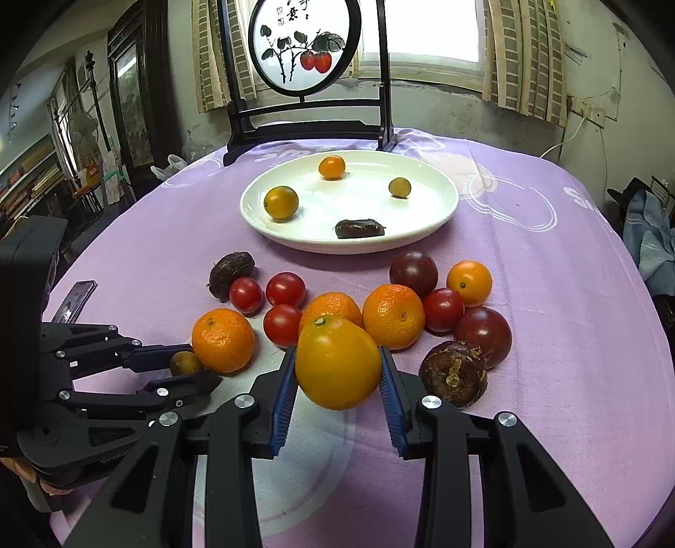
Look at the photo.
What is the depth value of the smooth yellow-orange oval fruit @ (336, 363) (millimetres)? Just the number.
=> 95
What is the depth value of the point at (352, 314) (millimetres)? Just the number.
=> 159
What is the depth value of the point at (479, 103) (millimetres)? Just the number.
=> 718
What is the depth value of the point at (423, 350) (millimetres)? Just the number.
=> 171
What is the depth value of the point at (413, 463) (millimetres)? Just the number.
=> 119
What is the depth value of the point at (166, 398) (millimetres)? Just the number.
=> 109
